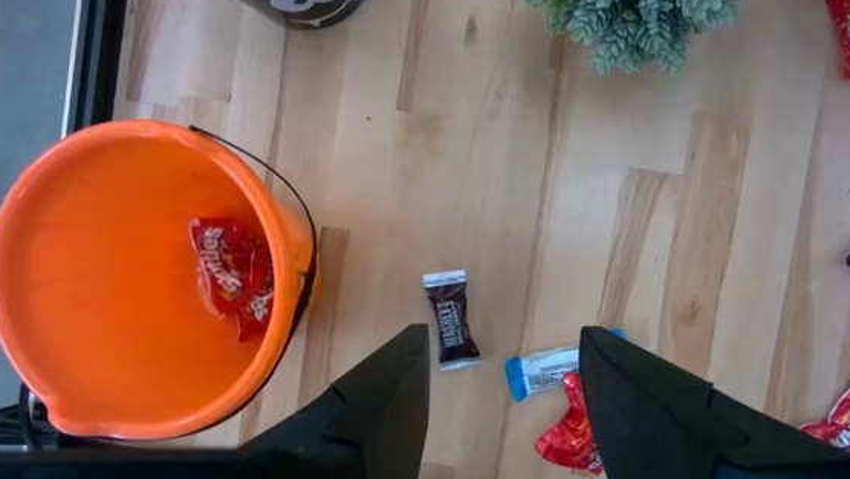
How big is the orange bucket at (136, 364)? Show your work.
Actual size ≈ 16.9 cm
Opposite edges: (24, 172), (253, 395)
Apparent size = √((253 - 24)² + (395 - 172)²) = 320 px
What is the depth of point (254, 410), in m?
0.392
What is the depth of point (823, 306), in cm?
35.8
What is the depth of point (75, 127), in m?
0.380
